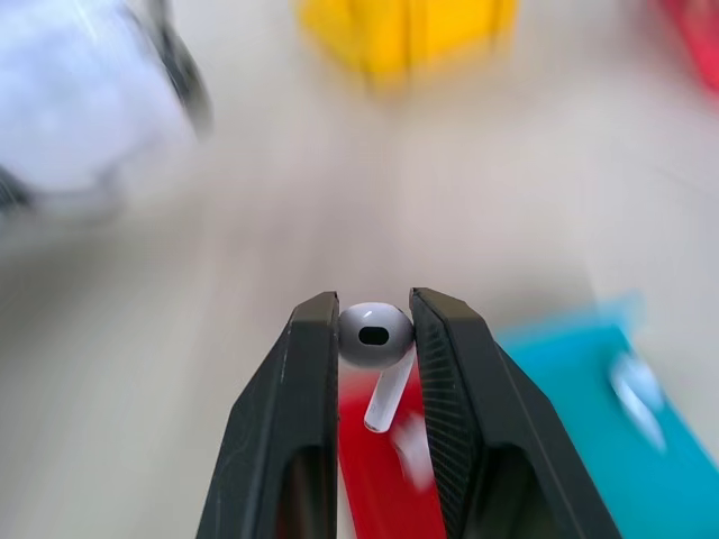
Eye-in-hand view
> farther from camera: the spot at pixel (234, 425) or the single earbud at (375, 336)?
The single earbud at (375, 336) is the more distant one.
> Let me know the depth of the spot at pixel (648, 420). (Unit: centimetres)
20.5 centimetres from the camera.
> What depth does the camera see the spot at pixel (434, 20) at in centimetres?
Close to 37.4 centimetres.
